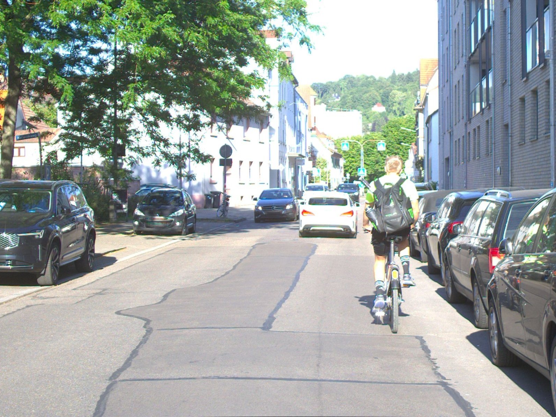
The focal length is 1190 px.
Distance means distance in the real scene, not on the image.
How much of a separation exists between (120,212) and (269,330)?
3365 centimetres

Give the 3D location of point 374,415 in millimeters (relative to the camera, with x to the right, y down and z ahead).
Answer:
(650, 1381, 8011)

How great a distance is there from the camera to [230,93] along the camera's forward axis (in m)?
33.9

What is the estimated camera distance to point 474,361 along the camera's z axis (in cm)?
1079

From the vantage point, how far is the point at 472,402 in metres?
8.65

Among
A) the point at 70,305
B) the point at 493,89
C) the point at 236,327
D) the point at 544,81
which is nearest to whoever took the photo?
the point at 236,327

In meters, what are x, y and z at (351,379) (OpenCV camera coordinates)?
(0.58, 1.36, 9.52)

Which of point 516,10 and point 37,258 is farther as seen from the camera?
point 516,10

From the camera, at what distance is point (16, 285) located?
20438mm

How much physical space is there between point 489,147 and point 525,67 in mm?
13966

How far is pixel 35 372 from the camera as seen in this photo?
10.0 metres

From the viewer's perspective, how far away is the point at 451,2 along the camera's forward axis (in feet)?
245

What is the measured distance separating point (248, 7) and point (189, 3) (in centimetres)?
289

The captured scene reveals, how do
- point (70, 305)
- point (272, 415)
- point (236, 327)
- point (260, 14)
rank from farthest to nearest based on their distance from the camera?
point (260, 14) → point (70, 305) → point (236, 327) → point (272, 415)

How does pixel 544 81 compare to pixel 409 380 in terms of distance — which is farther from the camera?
pixel 544 81

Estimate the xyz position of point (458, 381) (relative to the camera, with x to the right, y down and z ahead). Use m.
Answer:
(1.47, 1.40, 9.69)

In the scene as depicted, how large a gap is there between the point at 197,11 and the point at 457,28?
42738 millimetres

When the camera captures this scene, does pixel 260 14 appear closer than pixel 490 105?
Yes

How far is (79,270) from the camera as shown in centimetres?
2360

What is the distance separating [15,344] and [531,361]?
17.8 ft

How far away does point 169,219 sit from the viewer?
3831cm

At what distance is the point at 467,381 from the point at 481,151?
44386mm

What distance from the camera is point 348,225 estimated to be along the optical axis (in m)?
35.4
